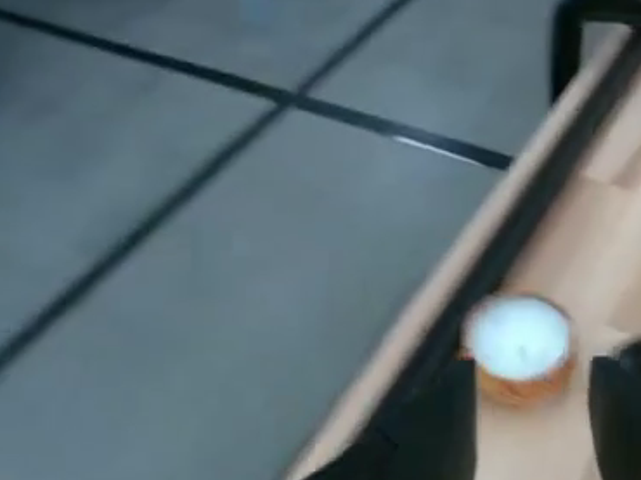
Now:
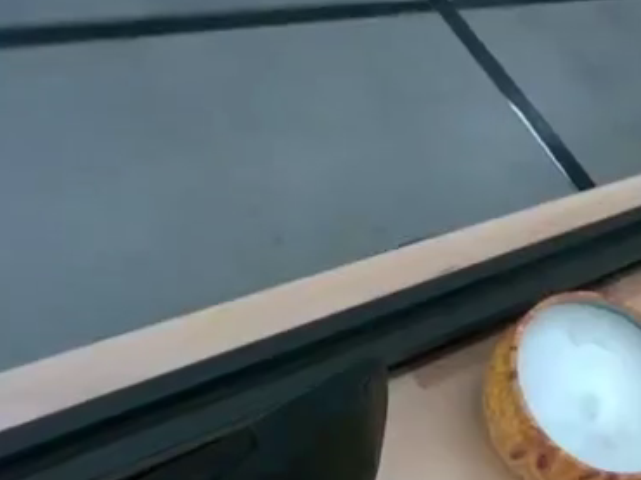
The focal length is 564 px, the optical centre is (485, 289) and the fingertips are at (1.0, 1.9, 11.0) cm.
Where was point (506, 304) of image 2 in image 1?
[455, 327]
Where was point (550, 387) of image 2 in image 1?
[498, 355]
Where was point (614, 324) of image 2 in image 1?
[513, 301]
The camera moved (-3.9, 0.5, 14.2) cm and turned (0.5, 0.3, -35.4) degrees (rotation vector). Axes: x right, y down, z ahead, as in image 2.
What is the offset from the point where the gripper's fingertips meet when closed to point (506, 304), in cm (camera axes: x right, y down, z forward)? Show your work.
Match in image 1: (455, 327)
Lens distortion: small
With the camera's turn undone = (455, 327) rotated by (-0.5, -0.3, 35.4) degrees = (434, 306)
Parallax in x = 434 - 506 = -72 px
Pixels from centre = 434 - 485 = -51 px
Depth = (focal length · move right - pixels from centre · move ahead) / parallax = (564 · (-3.9) - (-51) · 14.2) / (-72) = (-2199.6 - (-724.2)) / (-72) = -1475.4 / (-72) = 20.5 cm
Right of the camera = (x - centre x) · depth / focal length = (506 - 485) · 20.5 / 564 = 0.8 cm
Down from the camera = (y - centre y) · depth / focal length = (304 - 289) · 20.5 / 564 = 0.5 cm
Offset = (right, down, depth) - fingertips = (0.8, 0.5, 20.5) - (1.0, 1.9, 11.0) = (-0.2, -1.4, 9.5) cm
Between the fingers? no
